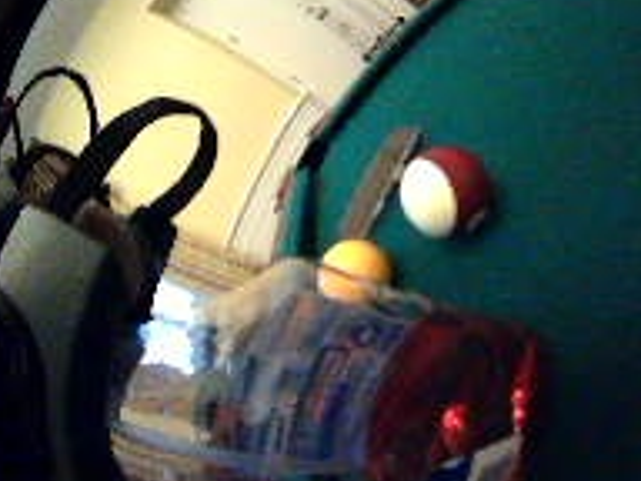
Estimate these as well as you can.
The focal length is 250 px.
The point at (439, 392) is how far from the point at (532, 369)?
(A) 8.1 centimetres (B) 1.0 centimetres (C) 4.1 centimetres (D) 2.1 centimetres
(C) 4.1 centimetres
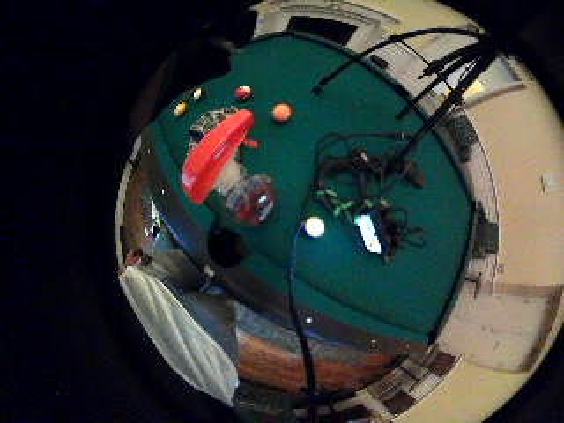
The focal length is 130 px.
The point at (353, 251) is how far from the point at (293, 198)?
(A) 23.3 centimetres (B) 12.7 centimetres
(A) 23.3 centimetres
